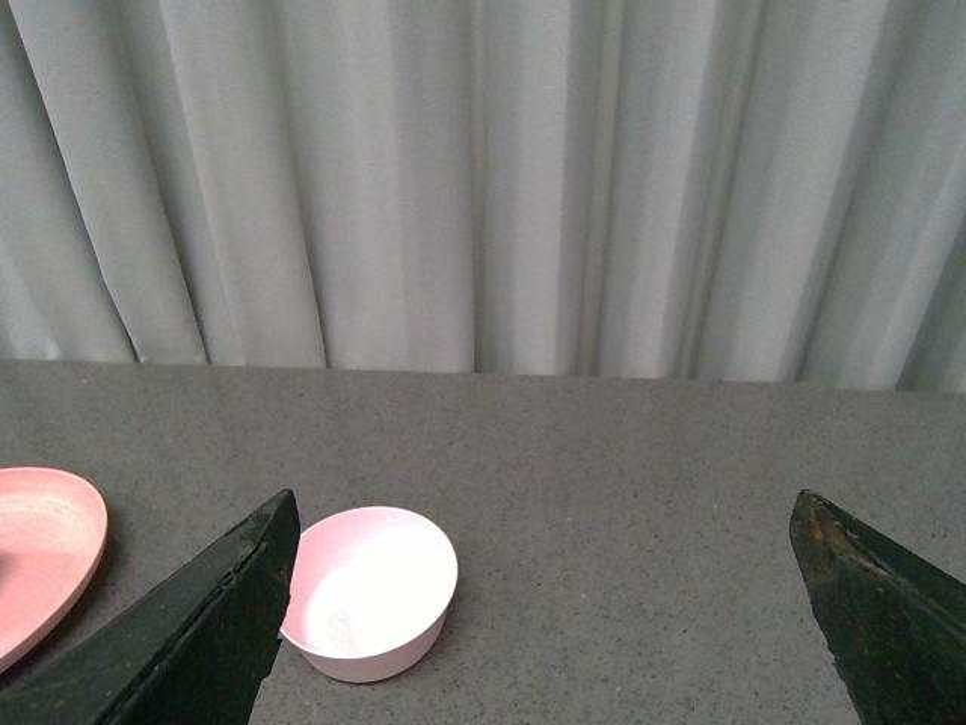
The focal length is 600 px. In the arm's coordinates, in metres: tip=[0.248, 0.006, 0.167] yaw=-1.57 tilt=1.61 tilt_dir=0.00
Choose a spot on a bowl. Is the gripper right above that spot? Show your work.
Bowl: at (370, 591)
Going straight down, the gripper lands: below the image
Error right in the image ~ -0.100 m
Error up in the image ~ 0.237 m
Image right, in the arm's axes = (cos(yaw), sin(yaw)) = (cos(-1.57), sin(-1.57)) = (0.001, -1.000)
Image up, in the arm's axes = (-sin(yaw), cos(yaw)) = (1.000, 0.001)
Move = error right * image right + error up * image up = -0.100 * (0.001, -1.000) + 0.237 * (1.000, 0.001) = (0.237, 0.100) m
Goal = tip + move = (0.248, 0.006) + (0.237, 0.100) = (0.485, 0.106) m
Distance to move = sqrt(0.237**2 + 0.100**2) = 0.257 m
Lined up (within 0.02 m)? 0.257 >= 0.02, so no
